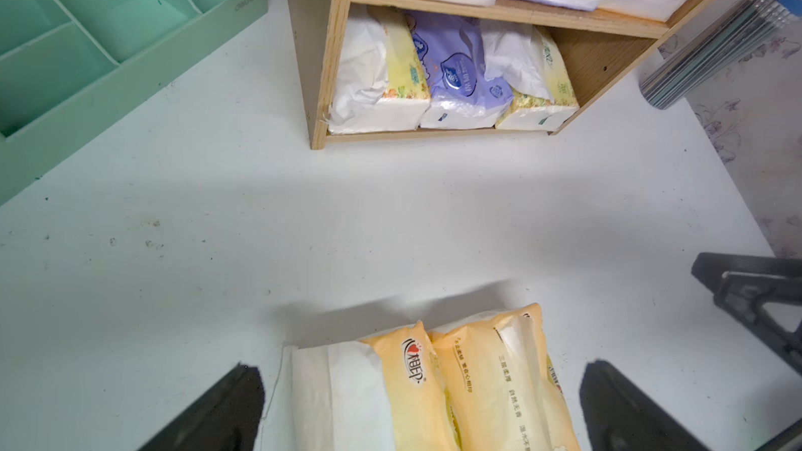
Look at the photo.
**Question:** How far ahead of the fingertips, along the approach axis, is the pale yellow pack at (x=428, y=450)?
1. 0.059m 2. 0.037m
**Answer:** 1

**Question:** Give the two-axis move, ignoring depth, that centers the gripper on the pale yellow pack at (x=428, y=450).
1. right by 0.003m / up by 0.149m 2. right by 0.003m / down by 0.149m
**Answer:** 2

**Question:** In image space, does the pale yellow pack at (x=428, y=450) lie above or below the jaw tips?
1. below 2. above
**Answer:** 1

